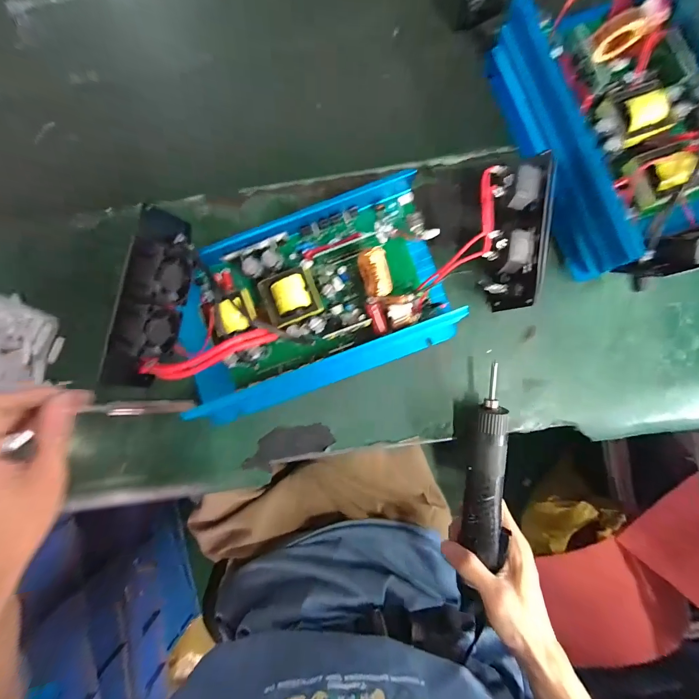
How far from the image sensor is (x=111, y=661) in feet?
2.071

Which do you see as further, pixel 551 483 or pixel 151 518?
pixel 551 483

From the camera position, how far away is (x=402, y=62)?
1.564 feet

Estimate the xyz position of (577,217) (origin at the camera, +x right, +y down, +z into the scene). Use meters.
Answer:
(0.216, -0.125, 0.315)

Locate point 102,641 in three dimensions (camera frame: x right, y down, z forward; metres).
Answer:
(-0.469, 0.555, 0.632)

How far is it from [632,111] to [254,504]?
561mm

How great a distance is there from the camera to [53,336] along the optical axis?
346mm

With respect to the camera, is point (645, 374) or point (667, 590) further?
point (667, 590)

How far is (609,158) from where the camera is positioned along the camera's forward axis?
0.292 metres

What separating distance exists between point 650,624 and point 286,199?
1216 millimetres

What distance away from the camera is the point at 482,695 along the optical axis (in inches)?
10.82

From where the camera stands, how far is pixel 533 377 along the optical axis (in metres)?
0.342

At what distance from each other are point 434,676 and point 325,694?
0.097 m

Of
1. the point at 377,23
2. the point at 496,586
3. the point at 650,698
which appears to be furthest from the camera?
the point at 650,698

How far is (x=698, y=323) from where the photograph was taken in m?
0.330

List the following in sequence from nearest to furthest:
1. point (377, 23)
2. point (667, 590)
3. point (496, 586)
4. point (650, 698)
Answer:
point (496, 586), point (377, 23), point (650, 698), point (667, 590)

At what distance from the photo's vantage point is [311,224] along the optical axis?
31.3cm

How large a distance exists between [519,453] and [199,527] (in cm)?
95.4

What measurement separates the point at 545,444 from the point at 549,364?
2.657 ft

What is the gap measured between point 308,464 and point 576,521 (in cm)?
83.0

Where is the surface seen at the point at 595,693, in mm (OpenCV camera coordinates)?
(545, 760, 736)

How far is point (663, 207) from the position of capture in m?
0.284
